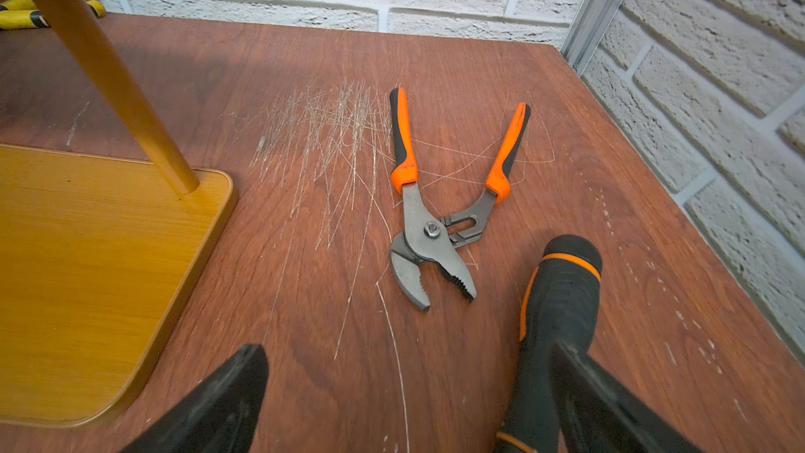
(1) After a vertical flip of this frame, where would the screwdriver handle at pixel x=559, y=294 appear: left or right?
Options: right | left
Solution: right
(2) In image pixel coordinates, with x growing rightward, does the screwdriver handle at pixel x=559, y=294 have a larger x value than the pliers at pixel x=426, y=229?
Options: no | yes
Solution: yes
